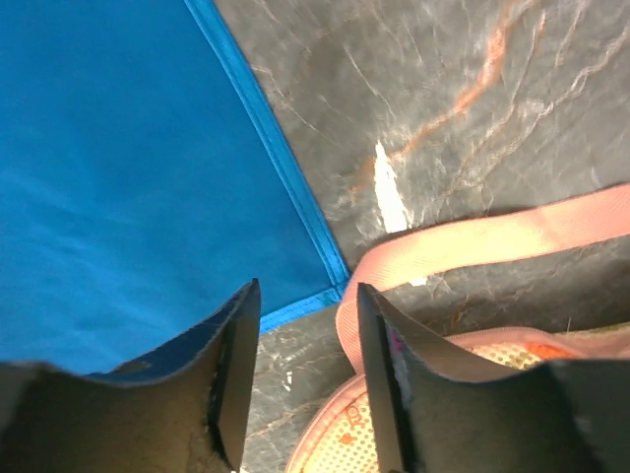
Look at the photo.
Is the spot at pixel 190,129 at less than 7.4 cm from the camera?
no
Distance between the spot at pixel 522,339 and the spot at pixel 379,66 please
(Unit: cm)
around 12.9 cm
Please report the distance between the lens and the spot at pixel 593,97. (Unit: cm)
around 14.9 cm
Give the 3D distance separating the spot at pixel 593,97 and the spot at pixel 41,191. (Unit: cm)
around 23.2 cm
